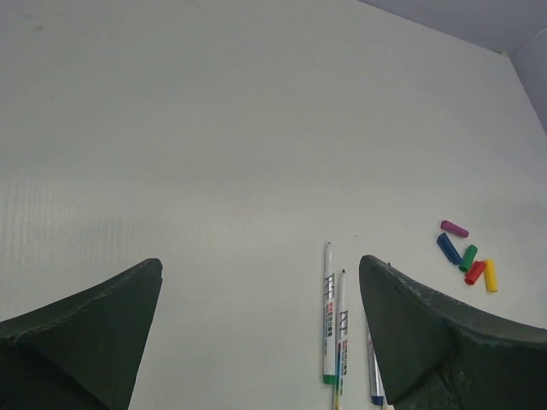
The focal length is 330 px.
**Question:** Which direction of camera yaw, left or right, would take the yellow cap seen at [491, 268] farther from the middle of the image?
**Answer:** left

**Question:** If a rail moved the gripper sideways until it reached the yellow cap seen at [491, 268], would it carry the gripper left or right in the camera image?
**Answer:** right

